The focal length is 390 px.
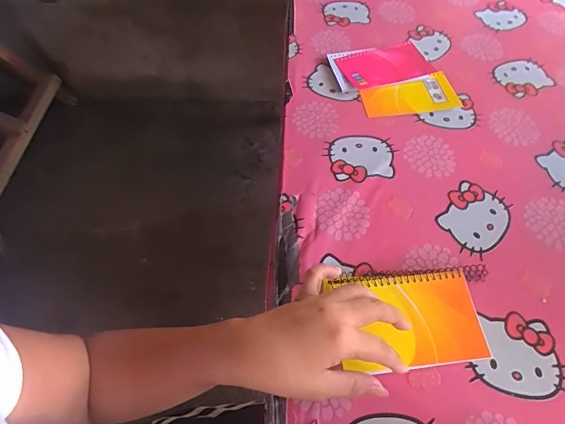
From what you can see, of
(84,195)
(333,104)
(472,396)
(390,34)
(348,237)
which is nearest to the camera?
(472,396)

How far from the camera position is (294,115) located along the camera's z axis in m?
0.51

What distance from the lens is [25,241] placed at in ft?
4.34

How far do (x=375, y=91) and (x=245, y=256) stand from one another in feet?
3.02

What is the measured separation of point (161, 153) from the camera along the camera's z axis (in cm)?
150.8

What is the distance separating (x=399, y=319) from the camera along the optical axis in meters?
0.32

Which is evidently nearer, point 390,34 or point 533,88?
point 533,88

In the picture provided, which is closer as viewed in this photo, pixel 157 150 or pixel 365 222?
pixel 365 222

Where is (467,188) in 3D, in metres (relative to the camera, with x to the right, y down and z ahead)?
(0.216, -0.027, 0.449)

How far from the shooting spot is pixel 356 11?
648mm

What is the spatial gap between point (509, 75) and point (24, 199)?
58.15 inches

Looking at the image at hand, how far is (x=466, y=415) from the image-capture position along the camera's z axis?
12.72 inches

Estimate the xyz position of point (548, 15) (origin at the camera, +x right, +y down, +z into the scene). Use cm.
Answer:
(44.6, -32.9, 64.7)

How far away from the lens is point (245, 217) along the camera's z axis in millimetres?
1420

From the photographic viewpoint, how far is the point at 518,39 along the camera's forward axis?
61.1 centimetres

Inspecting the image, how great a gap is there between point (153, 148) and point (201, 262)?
489 millimetres

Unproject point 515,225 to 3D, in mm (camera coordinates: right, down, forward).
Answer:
(256, 15, 424)

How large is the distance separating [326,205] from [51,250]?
1.25m

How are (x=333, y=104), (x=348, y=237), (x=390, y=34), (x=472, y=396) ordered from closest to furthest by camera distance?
(x=472, y=396)
(x=348, y=237)
(x=333, y=104)
(x=390, y=34)

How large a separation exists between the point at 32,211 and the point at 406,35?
4.387 feet

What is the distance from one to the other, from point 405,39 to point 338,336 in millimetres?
517

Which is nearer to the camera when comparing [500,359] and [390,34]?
[500,359]

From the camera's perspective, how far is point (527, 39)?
610mm
